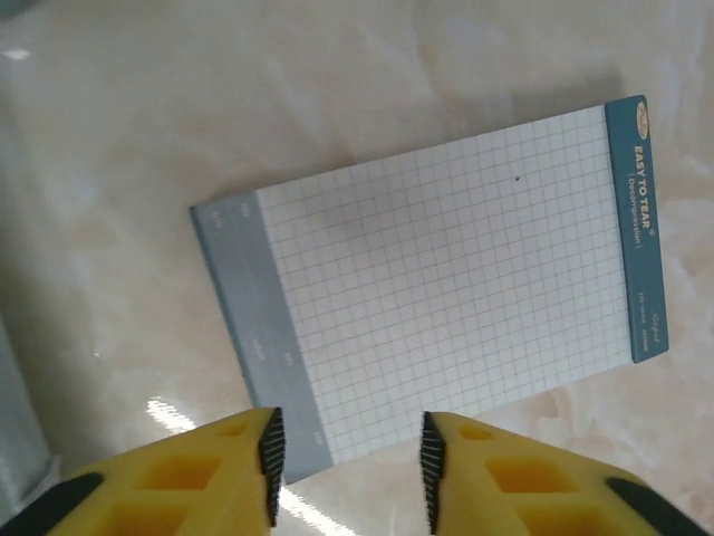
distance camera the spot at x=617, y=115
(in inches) Close to 5.6 inches.
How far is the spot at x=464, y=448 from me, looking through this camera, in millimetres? Around 73 millimetres.
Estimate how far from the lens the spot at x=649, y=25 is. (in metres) Approximately 0.152 metres.
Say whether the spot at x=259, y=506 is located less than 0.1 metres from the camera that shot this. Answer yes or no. yes
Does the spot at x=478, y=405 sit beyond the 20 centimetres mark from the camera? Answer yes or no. no
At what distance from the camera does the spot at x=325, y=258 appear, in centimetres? It's 13.9 centimetres away.
